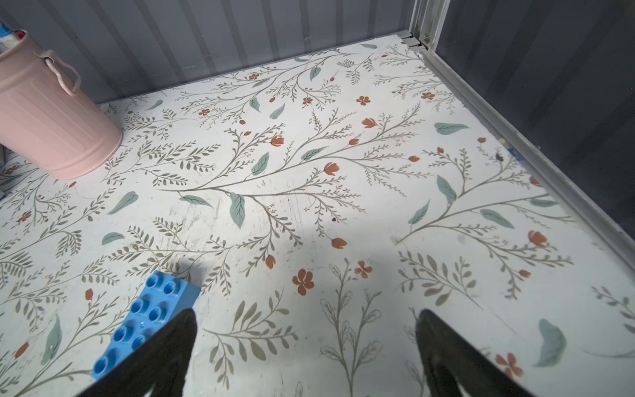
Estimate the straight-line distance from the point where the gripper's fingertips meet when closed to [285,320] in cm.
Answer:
7.0

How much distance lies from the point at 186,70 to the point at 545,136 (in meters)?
0.497

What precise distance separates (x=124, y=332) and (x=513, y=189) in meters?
0.309

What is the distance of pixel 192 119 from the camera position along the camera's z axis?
29.5cm

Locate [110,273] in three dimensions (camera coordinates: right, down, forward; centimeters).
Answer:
(-16.9, 6.3, 19.1)

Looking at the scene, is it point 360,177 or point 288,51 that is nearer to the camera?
point 360,177

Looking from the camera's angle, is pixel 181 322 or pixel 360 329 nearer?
pixel 181 322

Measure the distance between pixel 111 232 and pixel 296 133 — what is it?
206 millimetres

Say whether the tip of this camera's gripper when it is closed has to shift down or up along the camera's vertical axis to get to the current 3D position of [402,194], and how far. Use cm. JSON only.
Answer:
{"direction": "up", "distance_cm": 5.1}

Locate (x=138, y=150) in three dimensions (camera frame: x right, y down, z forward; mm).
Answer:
(-208, -50, 274)

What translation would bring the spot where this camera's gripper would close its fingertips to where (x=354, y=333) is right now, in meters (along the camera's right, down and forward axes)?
(0.030, 0.035, 0.051)

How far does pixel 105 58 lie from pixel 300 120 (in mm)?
345

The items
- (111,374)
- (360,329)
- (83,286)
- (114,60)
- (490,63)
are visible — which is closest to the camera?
(111,374)

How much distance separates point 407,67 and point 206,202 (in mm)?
299

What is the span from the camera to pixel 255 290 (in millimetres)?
169

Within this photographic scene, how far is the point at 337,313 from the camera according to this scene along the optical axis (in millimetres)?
154

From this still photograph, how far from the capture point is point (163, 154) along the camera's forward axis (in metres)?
0.265

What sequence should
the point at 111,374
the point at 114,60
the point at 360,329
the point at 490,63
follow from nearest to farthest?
the point at 111,374 → the point at 360,329 → the point at 490,63 → the point at 114,60

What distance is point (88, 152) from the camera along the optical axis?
258 mm

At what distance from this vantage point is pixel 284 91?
0.306 meters

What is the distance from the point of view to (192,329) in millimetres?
93

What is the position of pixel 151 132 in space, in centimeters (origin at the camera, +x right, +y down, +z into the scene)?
(-20.4, -7.5, 29.0)

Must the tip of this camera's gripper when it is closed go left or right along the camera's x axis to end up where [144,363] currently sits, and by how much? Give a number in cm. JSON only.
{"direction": "left", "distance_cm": 5.0}

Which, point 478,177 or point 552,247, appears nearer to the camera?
point 552,247

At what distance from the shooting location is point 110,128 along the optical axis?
276 millimetres

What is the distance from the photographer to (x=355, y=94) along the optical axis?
11.17 inches

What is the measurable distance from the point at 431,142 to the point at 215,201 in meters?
0.224
